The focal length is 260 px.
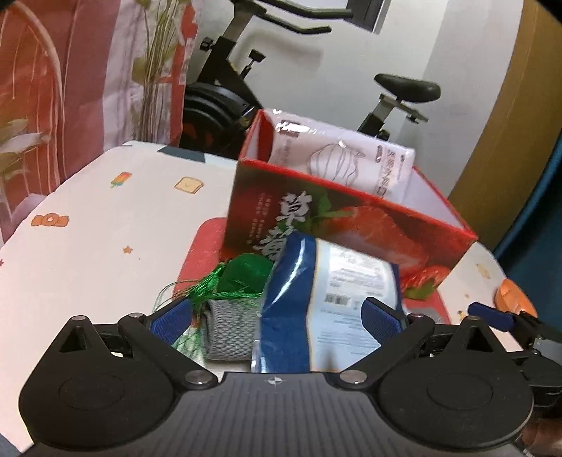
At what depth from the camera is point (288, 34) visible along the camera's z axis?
2.846 feet

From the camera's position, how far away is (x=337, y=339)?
0.672 feet

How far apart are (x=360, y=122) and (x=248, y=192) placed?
3.462 feet

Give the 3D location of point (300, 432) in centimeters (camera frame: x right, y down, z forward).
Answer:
(0.5, 3.9, 4.2)

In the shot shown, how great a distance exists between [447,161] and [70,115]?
3.343 feet

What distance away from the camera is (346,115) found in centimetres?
107.0

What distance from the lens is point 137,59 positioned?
383mm

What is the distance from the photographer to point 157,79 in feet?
1.629

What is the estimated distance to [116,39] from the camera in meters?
0.286

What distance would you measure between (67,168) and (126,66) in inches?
8.94

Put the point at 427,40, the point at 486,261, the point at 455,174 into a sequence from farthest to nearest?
1. the point at 427,40
2. the point at 455,174
3. the point at 486,261

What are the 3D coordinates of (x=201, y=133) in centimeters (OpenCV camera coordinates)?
(-26.8, -36.9, 85.9)

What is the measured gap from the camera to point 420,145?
3.023 feet

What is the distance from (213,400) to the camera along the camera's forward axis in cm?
5.1

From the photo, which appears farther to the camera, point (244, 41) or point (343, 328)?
point (244, 41)

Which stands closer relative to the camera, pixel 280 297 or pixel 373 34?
pixel 280 297

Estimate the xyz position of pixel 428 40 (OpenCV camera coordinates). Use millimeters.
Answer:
(701, -906, 795)

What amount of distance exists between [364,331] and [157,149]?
1.629 ft

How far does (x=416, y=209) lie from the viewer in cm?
40.4

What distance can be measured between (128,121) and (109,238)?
333mm

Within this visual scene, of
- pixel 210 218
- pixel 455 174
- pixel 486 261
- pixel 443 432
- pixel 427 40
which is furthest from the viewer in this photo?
pixel 427 40

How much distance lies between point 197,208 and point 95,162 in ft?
0.775

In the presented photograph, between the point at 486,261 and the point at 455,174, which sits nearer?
the point at 486,261
